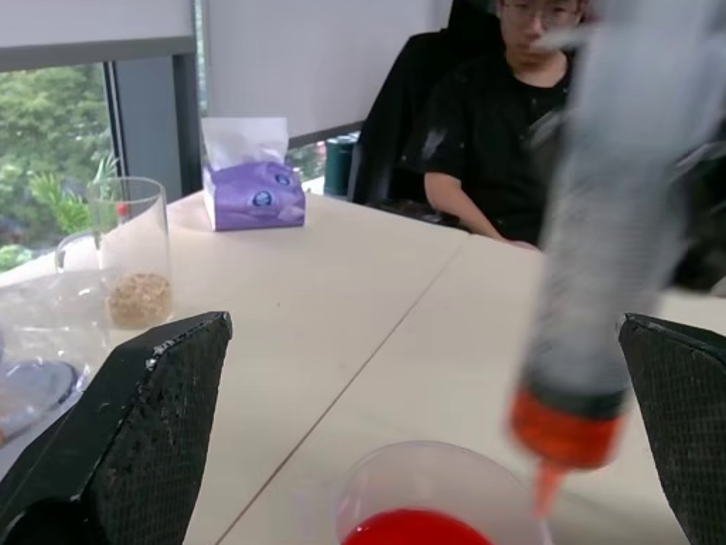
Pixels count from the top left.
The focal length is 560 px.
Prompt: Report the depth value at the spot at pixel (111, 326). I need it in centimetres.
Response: 49.3 cm

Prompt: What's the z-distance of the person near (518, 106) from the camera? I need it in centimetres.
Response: 114.9 cm

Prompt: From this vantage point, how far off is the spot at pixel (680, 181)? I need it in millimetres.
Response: 150 mm

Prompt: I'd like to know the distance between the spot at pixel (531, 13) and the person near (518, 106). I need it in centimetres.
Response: 18.8 cm

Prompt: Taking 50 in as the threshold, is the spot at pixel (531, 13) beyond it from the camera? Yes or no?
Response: no

